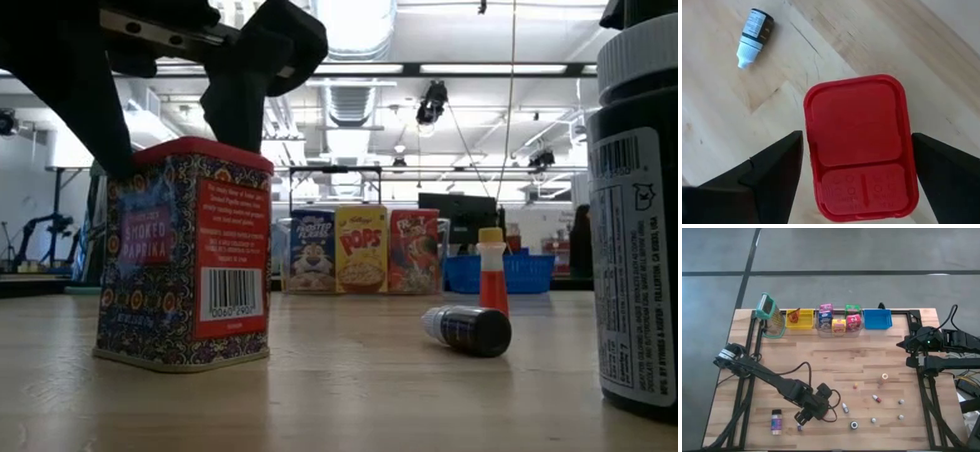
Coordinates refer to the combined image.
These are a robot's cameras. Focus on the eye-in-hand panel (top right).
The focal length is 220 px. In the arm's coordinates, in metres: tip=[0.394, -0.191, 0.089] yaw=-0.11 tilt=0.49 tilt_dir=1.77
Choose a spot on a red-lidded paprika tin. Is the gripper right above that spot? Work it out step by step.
Red-lidded paprika tin: pixel (860, 148)
Spot straight below the gripper: (858, 141)
Gap right in the image ≈ 0.002 m
Gap up in the image ≈ -0.003 m
Image right, in the arm's axes = (cos(yaw), sin(yaw)) = (cos(-0.11), sin(-0.11)) = (0.994, -0.110)
Image up, in the arm's axes = (-sin(yaw), cos(yaw)) = (0.110, 0.994)
Move = gap right × image right + gap up × image up = 0.002 × (0.994, -0.110) + (-0.003) × (0.110, 0.994) = (0.002, -0.003) m
New position = tip + move = (0.394, -0.191) + (0.002, -0.003) = (0.396, -0.194) m
Length of the move = √(0.002² + (-0.003)²) = 0.004 m
Lined up (within 0.02 m)? 0.004 < 0.02, so yes
